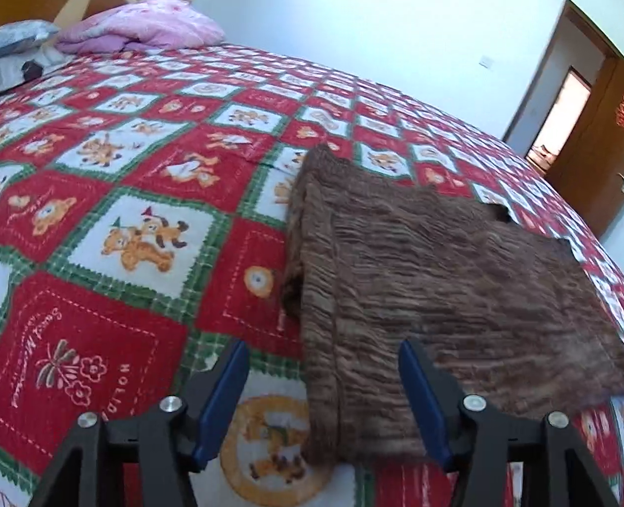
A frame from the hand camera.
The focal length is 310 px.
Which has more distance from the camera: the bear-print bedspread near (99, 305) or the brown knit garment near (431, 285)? The brown knit garment.
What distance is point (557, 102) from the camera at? About 288.1 cm.
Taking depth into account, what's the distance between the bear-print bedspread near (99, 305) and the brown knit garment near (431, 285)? About 19.2 cm.
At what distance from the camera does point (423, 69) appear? About 175.7 cm.
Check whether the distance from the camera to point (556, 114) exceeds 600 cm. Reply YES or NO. NO.
